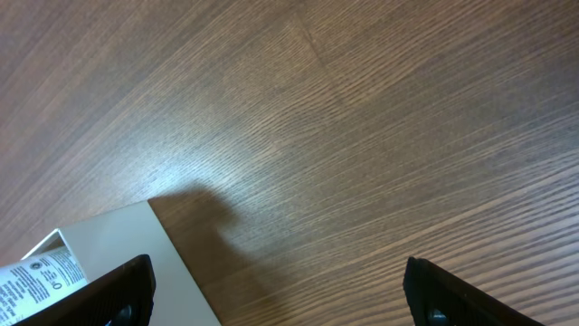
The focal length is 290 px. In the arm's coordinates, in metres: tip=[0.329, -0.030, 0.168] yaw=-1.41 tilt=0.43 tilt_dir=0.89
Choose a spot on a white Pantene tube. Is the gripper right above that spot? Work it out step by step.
White Pantene tube: pixel (39, 280)
Going straight down, the gripper lands at: (346, 180)
Offset right in the picture ≈ -0.237 m
Offset up in the picture ≈ -0.078 m
Picture right, in the arm's axes = (cos(yaw), sin(yaw)) = (cos(-1.41), sin(-1.41)) = (0.160, -0.987)
Picture up, in the arm's axes = (-sin(yaw), cos(yaw)) = (0.987, 0.160)
Move = offset right × picture right + offset up × picture up = -0.237 × (0.160, -0.987) + (-0.078) × (0.987, 0.160) = (-0.115, 0.221) m
Target = tip + move = (0.329, -0.030) + (-0.115, 0.221) = (0.214, 0.191) m
Distance to move = √((-0.115)² + 0.221²) = 0.249 m
Lined up (within 0.02 m)? 0.249 ≥ 0.02, so no
